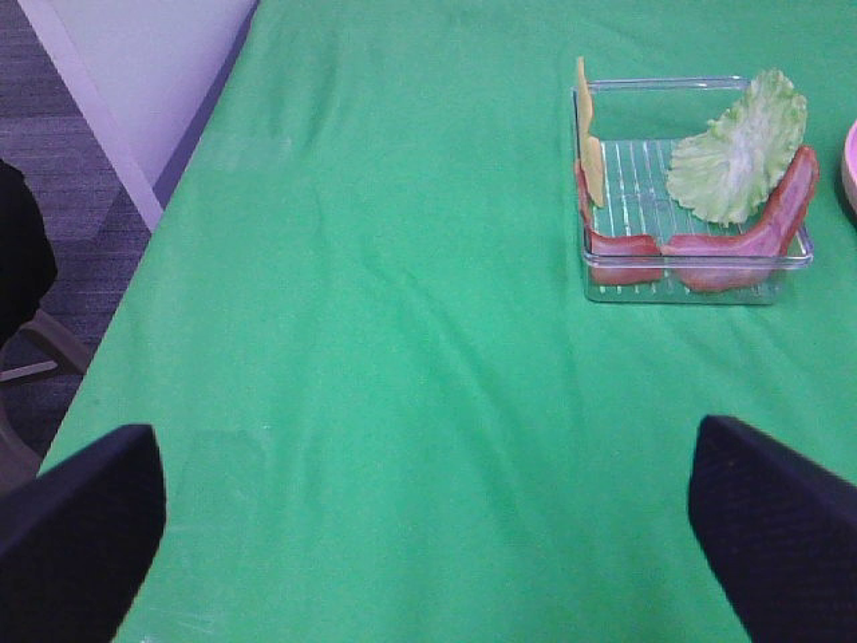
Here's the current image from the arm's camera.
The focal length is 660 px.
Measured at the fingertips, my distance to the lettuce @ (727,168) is 43.6 centimeters.
